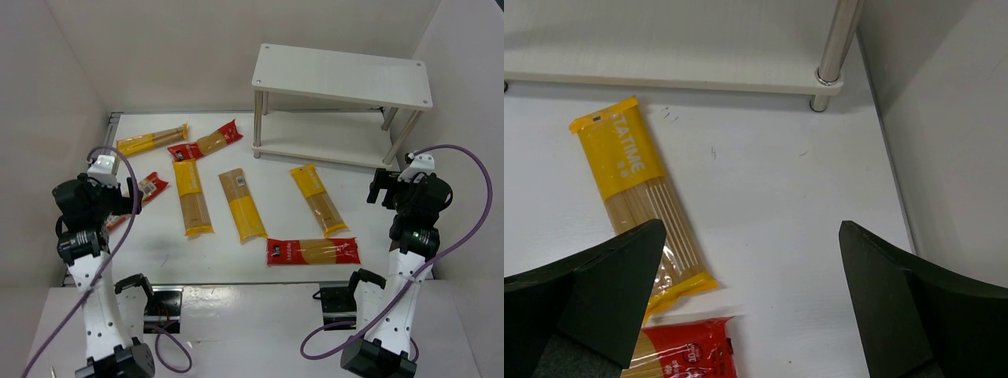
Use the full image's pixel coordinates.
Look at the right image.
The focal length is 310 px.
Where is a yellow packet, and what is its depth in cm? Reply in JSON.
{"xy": [642, 198], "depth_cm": 37.2}
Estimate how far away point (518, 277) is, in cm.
7.9
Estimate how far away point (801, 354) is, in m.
0.346
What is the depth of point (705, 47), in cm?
38.6
